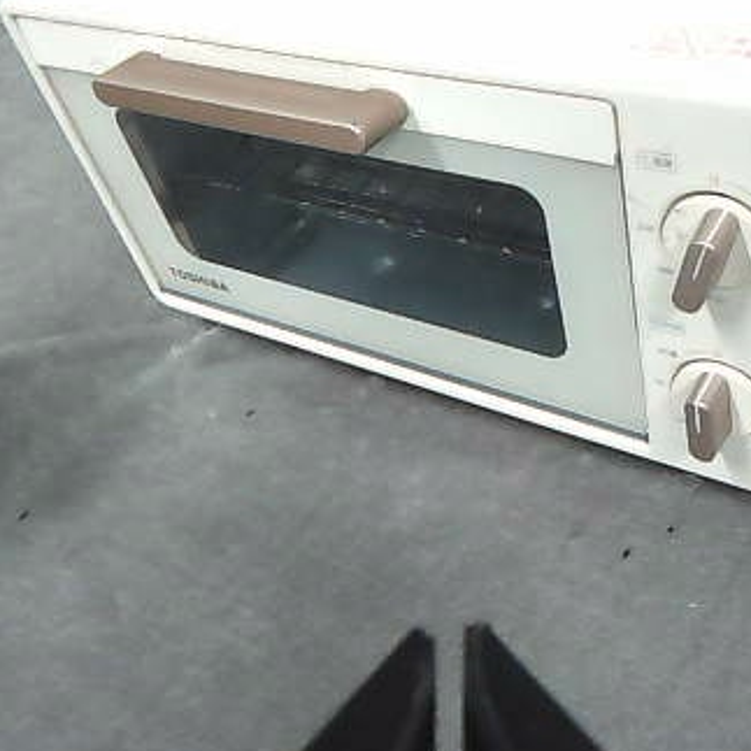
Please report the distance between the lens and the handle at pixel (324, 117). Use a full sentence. The handle at pixel (324, 117) sits 360 mm from the camera.
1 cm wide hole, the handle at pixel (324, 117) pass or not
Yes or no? No.
